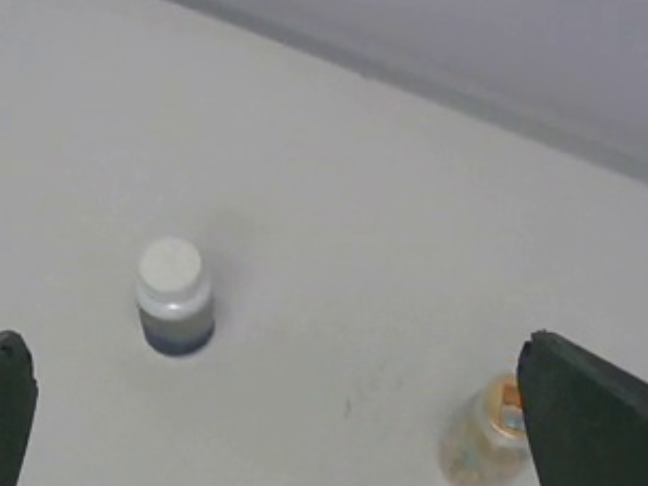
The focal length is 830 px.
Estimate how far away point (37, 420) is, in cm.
54.4
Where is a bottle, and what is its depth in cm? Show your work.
Position in the image: (484, 444)
Opposite edges: (460, 408), (519, 467)
Size in pixels = √((519 − 460)² + (467 − 408)²) = 83 px
True size ≈ 4.8 cm
Distance = focal length × true size / size in pixels = 830 × 4.8 / 83 = 48.0 cm
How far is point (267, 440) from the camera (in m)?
0.543
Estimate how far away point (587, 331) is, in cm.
59.7
